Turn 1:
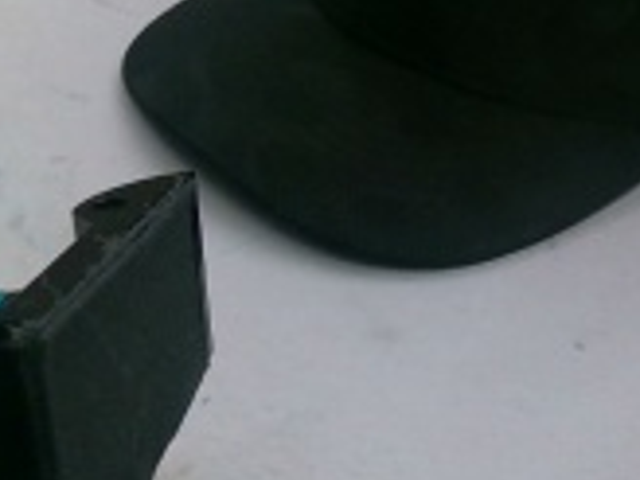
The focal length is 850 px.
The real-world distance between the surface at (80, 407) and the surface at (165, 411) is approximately 2 centimetres.
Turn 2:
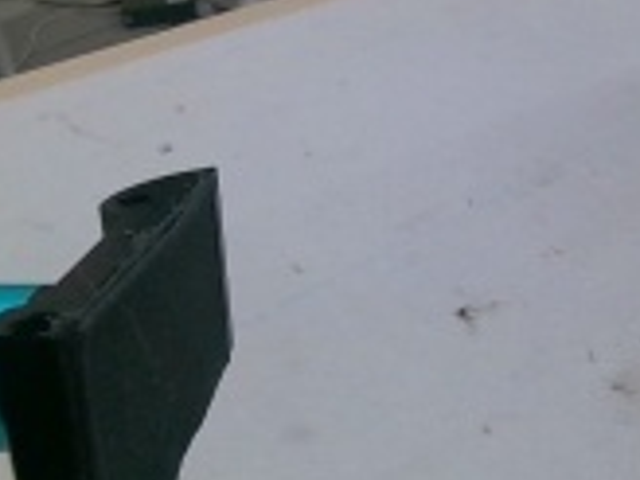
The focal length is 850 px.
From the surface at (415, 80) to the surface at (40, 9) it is 220 centimetres.
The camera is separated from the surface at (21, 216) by 32 centimetres.
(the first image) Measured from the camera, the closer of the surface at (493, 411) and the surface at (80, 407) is the surface at (80, 407).
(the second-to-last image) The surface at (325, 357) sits 20 centimetres from the camera.
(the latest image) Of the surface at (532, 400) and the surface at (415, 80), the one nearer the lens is the surface at (532, 400).
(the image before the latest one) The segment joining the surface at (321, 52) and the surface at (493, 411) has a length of 14 centimetres.
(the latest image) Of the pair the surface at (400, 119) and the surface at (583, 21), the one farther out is the surface at (583, 21).
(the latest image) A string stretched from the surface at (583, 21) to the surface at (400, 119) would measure 13 centimetres.
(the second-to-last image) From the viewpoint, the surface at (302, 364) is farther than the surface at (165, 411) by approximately 10 centimetres.
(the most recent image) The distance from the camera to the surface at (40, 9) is 236 centimetres.
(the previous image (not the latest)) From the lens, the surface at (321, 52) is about 28 centimetres away.
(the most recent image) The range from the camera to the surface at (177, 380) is 9 centimetres.
